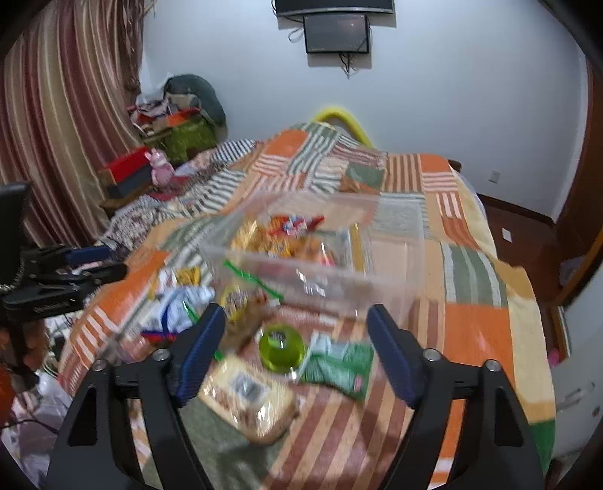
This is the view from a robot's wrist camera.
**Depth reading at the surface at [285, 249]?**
0.314 m

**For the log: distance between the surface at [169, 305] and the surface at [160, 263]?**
0.204 m

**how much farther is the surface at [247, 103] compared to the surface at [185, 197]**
0.627 m

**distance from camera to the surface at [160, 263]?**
0.401 m

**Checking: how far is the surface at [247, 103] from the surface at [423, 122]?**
1.274 m

